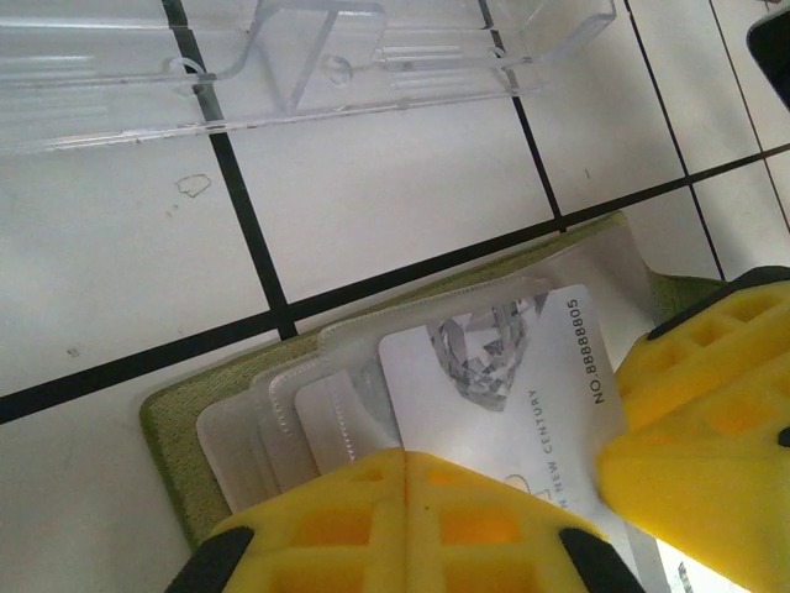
To face the open wallet near (168, 423) head-on, the hand should translate 4cm left and 2cm up.
From the lens, the open wallet near (168, 423) is about 9cm away.
